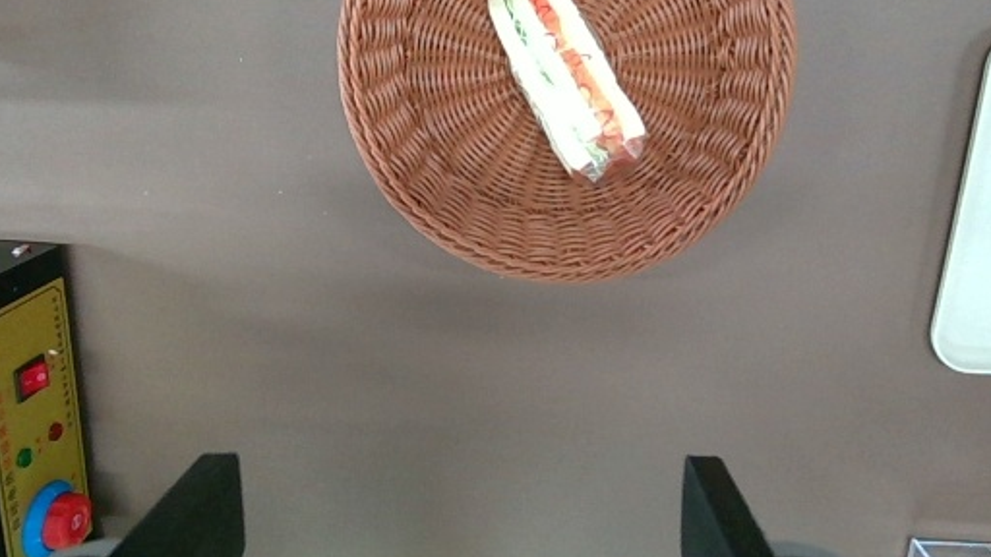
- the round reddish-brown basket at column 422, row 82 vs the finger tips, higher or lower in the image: higher
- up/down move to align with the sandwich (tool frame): 0.095 meters up
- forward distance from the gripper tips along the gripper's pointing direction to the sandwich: 0.299 meters
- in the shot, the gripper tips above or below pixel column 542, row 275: below
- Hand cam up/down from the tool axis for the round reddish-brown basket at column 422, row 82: up
